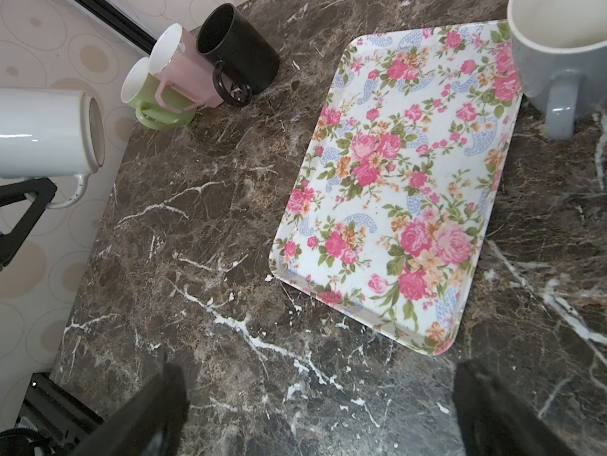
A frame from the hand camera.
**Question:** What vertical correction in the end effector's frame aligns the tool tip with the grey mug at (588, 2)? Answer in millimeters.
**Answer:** Up: 100mm.

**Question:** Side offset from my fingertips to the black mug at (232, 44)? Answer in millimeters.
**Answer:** Left: 119mm.

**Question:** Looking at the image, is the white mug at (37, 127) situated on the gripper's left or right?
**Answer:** Left.

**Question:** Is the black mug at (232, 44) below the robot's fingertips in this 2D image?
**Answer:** No.

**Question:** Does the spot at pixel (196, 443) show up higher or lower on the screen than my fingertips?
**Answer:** Lower.

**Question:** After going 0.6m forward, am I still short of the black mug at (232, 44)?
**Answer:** No.

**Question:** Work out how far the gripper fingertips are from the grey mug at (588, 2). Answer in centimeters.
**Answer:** 28.5cm.

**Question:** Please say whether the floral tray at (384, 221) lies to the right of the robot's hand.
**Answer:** Yes.

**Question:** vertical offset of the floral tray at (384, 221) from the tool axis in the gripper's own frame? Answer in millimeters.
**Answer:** Down: 78mm.

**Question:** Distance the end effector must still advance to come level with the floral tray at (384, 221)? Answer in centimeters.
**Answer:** 21.4cm.

